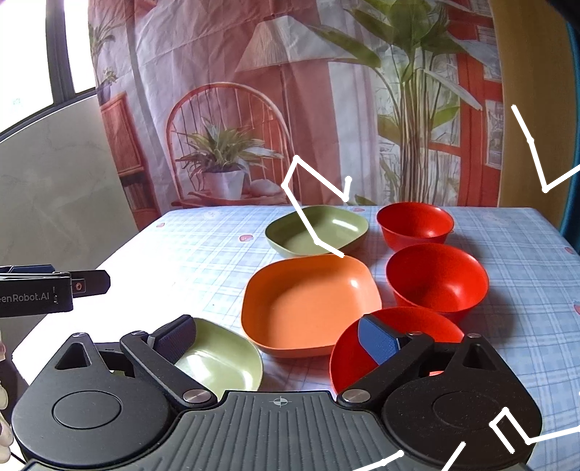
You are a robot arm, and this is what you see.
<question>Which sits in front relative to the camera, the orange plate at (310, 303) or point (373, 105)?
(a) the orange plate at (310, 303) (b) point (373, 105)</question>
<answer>a</answer>
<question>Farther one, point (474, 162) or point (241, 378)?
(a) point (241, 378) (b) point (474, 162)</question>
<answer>b</answer>
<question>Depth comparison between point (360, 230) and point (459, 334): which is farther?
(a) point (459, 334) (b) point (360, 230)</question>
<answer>b</answer>
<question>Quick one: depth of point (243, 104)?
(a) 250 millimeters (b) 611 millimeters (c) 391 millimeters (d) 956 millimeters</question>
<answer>b</answer>
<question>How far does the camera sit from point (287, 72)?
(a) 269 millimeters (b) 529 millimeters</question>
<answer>b</answer>
